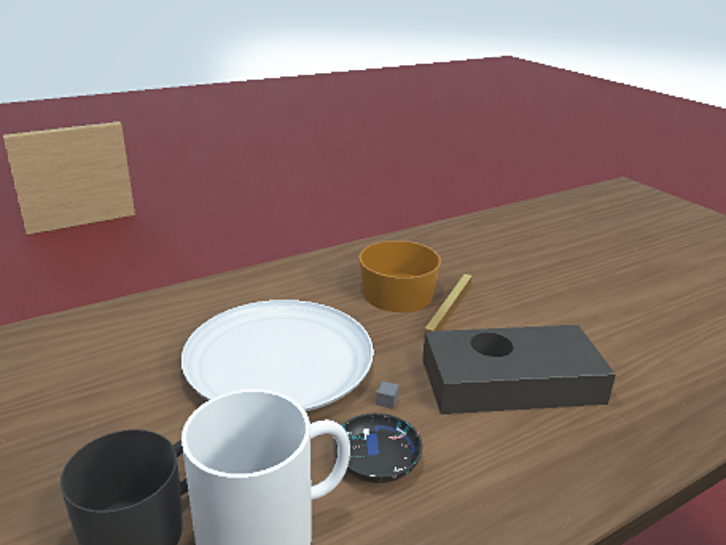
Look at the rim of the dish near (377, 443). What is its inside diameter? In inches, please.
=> 3.0 inches
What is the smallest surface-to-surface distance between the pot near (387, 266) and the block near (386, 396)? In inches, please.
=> 6.2 inches
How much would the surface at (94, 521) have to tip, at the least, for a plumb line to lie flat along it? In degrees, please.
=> 1 degree
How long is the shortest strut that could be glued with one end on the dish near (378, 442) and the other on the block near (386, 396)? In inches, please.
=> 1.2 inches
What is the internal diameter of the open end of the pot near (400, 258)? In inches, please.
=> 3.9 inches
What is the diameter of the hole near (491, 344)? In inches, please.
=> 1.8 inches
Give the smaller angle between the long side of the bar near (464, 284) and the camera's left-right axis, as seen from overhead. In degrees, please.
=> 64 degrees
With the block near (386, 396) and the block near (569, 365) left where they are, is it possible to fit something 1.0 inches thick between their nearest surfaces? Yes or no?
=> yes
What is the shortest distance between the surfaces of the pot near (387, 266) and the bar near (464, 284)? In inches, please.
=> 0.8 inches
